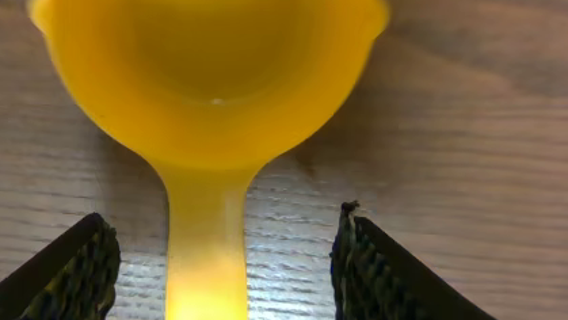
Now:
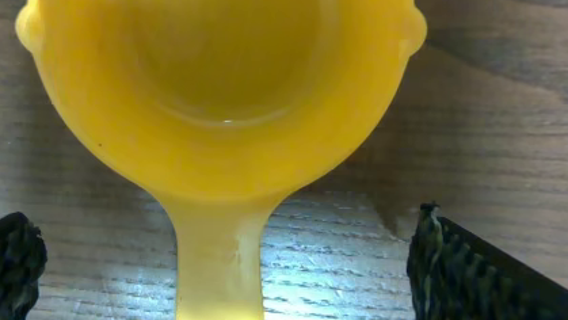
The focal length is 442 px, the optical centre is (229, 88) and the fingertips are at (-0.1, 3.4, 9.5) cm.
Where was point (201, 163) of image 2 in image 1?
[191, 136]
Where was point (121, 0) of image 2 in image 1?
out of view
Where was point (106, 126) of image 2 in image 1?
[107, 101]
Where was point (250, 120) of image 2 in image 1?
[236, 98]
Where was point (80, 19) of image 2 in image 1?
[85, 6]
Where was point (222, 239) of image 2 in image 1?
[210, 200]
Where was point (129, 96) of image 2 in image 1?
[126, 77]
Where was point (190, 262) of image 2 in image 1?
[181, 221]
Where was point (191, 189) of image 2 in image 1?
[183, 158]
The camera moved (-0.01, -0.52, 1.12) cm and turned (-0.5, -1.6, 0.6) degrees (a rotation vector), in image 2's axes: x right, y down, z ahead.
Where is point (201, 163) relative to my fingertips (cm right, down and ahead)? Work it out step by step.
Same point in image 1: (191, 136)
Lens distortion: small
Corrected for the turn = (191, 136) rotated by (0.5, 1.6, -0.6) degrees = (204, 132)
Parallax in y = 132 − 163 = -31 px
Pixels from centre = 132 − 88 = 44 px
Depth = (focal length × move down − pixels from centre × move ahead) ÷ parallax = (442 × (-0.52) − 44 × 1.12) ÷ (-31) = (-229.84 − 49.28) ÷ (-31) = -279.12 ÷ (-31) = 9.0 cm
Right of the camera = (x − centre x) × depth ÷ focal length = (201 − 229) × 9.0 ÷ 442 = -0.6 cm
Down from the camera = (y − centre y) × depth ÷ focal length = (163 − 88) × 9.0 ÷ 442 = 1.5 cm
Offset = (right, down, depth) − fingertips = (-0.6, 1.5, 9.0) − (-0.1, 3.4, 9.5) = (-0.5, -1.9, -0.5) cm
Between the fingers? no
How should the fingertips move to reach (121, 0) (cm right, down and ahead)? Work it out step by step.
Same point in image 1: out of view, so can't triangulate
Estimated depth ≈ 9.5 cm
Right of the camera = (x − centre x) × depth ÷ focal length = (121 − 229) × 9.5 ÷ 442 = -2.3 cm
Down from the camera = (y − centre y) × depth ÷ focal length = (0 − 88) × 9.5 ÷ 442 = -1.9 cm
Offset = (right, down, depth) − fingertips = (-2.3, -1.9, 9.5) − (-0.1, 3.4, 9.5) = (-2.2, -5.3, 0.0) cm
Between the fingers? no
